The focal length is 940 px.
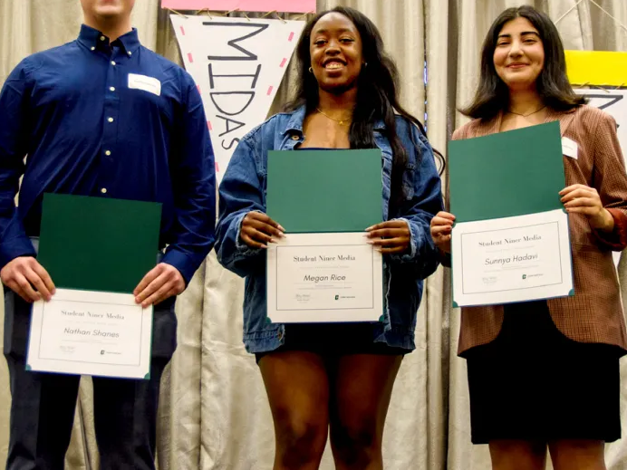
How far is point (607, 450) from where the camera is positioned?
299cm

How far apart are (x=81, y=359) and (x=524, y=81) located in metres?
1.12

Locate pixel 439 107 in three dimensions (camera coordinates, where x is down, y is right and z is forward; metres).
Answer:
(-0.44, 0.44, 3.22)

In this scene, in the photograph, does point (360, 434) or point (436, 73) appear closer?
point (360, 434)

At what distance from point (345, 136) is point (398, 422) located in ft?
4.00

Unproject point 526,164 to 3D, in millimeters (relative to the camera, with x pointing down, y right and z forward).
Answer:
(-140, 423, 1849)

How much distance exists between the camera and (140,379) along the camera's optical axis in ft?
6.17

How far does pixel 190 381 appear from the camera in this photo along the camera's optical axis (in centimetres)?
302

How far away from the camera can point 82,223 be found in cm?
185

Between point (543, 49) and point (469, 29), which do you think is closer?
point (543, 49)

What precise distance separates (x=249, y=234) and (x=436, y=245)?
1.28ft

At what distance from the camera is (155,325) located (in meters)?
1.90

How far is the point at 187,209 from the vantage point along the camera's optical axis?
2.05 metres

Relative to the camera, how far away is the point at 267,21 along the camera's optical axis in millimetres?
3195

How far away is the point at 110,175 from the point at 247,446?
1316 millimetres

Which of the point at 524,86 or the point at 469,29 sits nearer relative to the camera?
the point at 524,86

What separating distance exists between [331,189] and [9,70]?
5.61 ft

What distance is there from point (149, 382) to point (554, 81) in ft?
3.59

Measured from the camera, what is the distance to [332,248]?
74.5 inches

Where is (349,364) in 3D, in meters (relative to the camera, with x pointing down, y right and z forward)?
(0.27, 0.08, 1.96)

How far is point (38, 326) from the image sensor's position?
1791 millimetres
